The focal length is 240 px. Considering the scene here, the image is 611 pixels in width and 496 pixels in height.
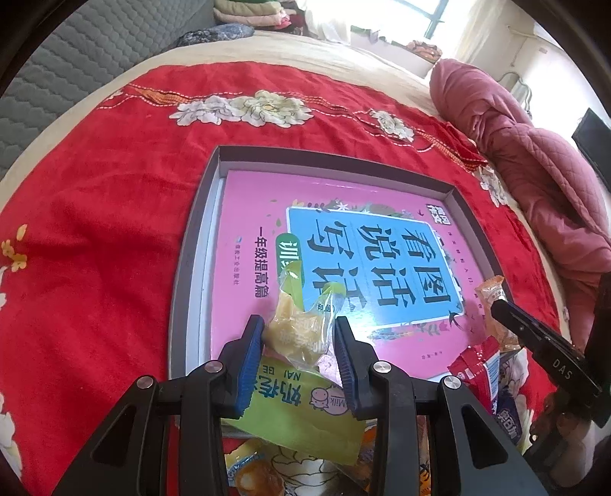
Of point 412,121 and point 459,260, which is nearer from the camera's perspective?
point 459,260

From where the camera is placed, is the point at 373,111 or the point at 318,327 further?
the point at 373,111

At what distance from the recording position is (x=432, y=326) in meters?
0.175

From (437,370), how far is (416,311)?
0.055m

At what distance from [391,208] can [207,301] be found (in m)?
0.208

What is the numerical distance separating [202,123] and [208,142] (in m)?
0.051

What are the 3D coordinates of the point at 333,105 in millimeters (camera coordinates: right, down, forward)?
(58, -274, 344)

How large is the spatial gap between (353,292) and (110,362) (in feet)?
0.606

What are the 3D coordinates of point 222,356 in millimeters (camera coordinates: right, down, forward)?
(-32, 39, 88)

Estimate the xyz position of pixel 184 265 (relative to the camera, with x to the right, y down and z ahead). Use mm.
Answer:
(-72, 2, 133)

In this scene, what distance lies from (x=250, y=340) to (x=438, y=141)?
1.686 ft

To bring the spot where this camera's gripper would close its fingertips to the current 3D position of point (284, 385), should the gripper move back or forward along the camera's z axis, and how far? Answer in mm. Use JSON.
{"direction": "back", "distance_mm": 26}

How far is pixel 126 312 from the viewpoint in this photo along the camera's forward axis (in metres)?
0.129

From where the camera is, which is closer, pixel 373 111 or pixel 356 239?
pixel 356 239

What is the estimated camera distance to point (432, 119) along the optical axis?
39.1cm

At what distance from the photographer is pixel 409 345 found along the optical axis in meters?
0.162

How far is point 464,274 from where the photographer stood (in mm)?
219

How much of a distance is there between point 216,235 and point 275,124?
19.6cm

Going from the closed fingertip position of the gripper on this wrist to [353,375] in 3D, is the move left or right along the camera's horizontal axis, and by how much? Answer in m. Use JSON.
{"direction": "right", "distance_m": 0.020}

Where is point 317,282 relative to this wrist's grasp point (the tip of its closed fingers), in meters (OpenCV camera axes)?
(0.013, -0.019, 0.045)

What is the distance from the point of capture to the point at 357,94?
0.416 m

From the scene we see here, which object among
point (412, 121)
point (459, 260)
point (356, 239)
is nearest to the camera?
point (356, 239)

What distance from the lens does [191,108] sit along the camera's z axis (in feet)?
0.880

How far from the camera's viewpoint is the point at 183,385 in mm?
68

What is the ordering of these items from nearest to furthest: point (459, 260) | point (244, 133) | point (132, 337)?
point (132, 337) → point (459, 260) → point (244, 133)

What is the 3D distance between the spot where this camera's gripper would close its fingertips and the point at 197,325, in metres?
0.065

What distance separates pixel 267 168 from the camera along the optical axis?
22.5 centimetres
